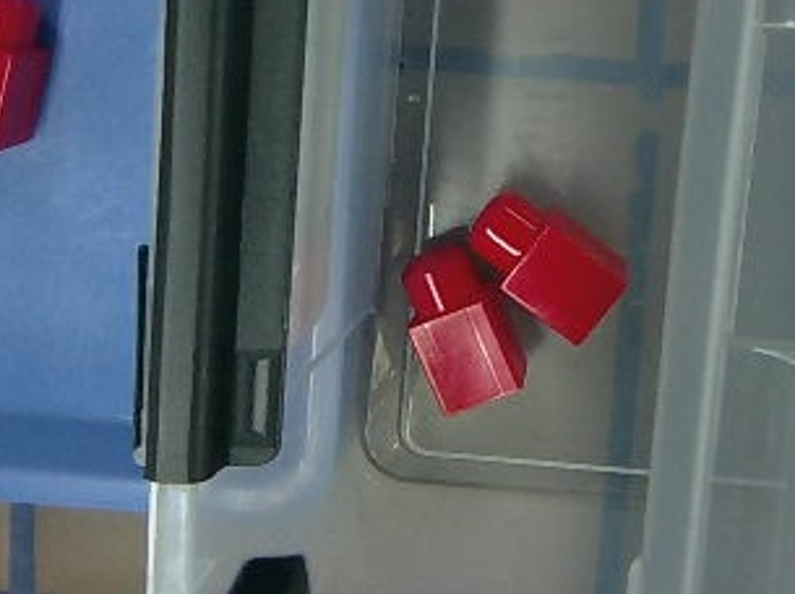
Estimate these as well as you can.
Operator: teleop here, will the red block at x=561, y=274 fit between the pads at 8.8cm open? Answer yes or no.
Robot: yes
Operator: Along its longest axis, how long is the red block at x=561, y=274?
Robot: 5.8cm
